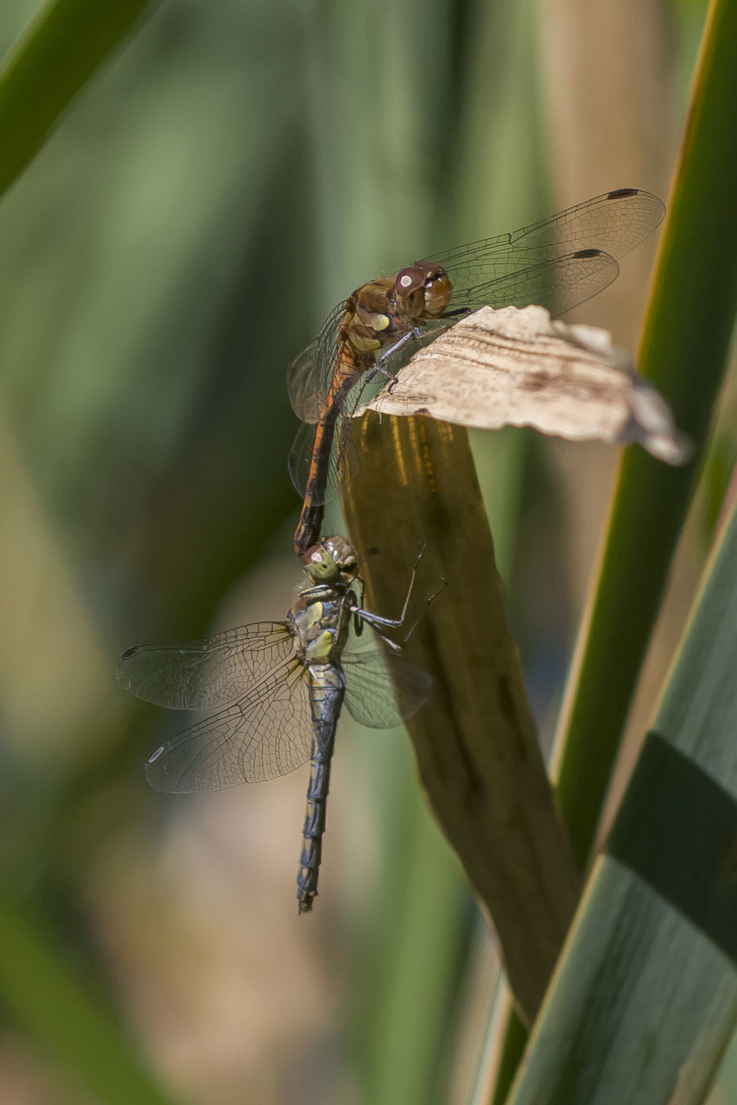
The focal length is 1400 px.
The direct distance between the dragonfly near (279, 691) and the brown dragonfly near (434, 307) works out to 2.1 inches.
The estimated length of the mating dragonfly pair near (327, 608) is 3.0 inches.
Measured from the camera, the dragonfly near (279, 691) is 6.6 inches away.
The distance between the lens and the mating dragonfly pair near (327, 608) is 6.1 inches.
